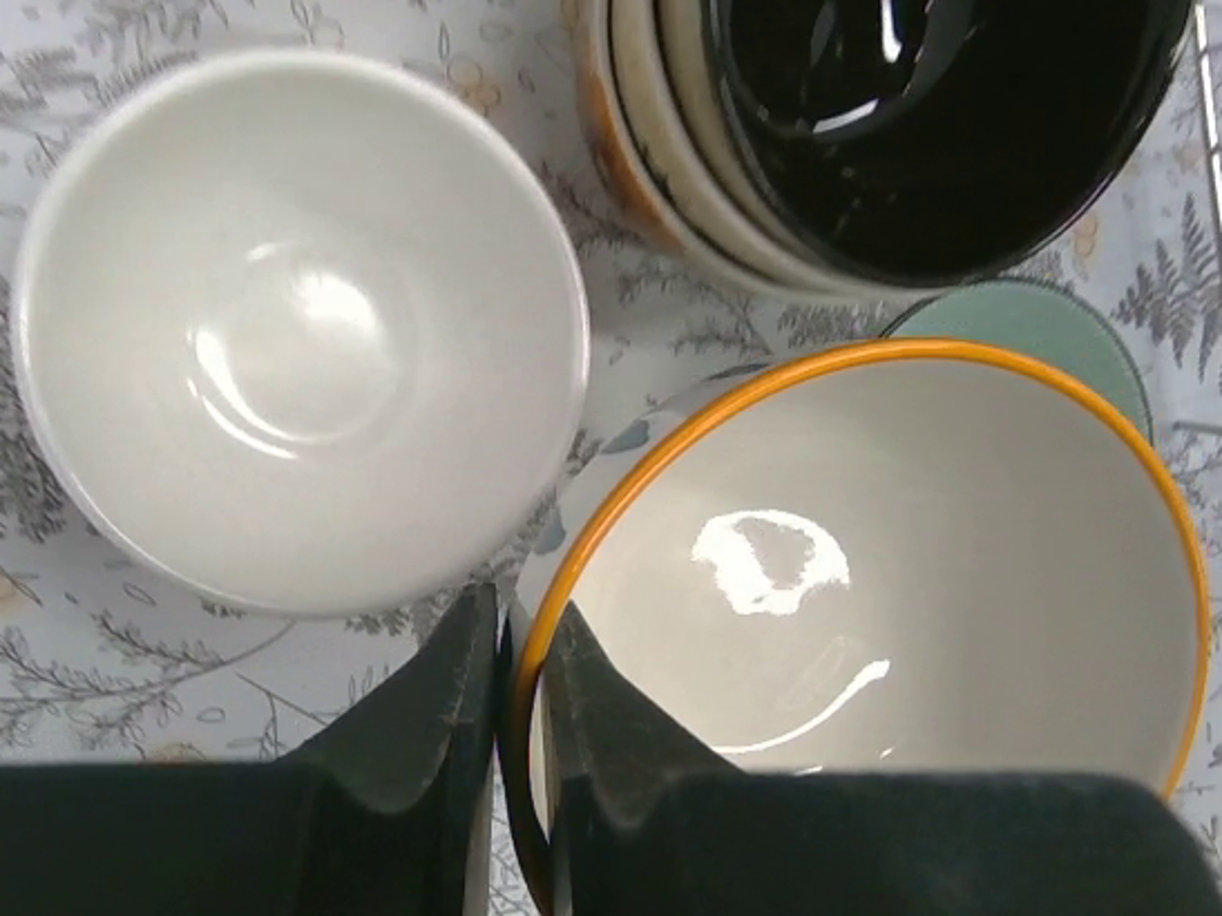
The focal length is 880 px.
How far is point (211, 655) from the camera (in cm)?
23.8
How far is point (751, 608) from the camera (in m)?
0.169
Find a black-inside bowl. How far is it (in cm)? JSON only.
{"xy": [934, 197], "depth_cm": 19.3}
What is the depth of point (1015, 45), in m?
0.191
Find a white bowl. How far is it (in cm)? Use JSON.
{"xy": [304, 320], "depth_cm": 22.2}
